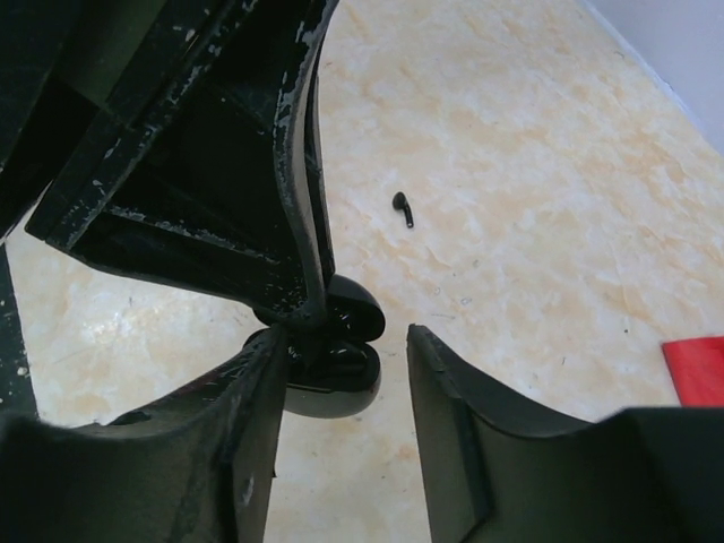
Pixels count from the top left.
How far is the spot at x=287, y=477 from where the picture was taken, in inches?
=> 11.3 inches
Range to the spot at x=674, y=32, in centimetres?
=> 51.6 centimetres
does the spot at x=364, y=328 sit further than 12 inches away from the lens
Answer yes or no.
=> no
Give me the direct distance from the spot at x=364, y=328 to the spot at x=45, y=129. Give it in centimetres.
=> 10.3 centimetres
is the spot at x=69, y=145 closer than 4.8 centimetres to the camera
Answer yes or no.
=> no
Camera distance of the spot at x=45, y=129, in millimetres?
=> 83 millimetres
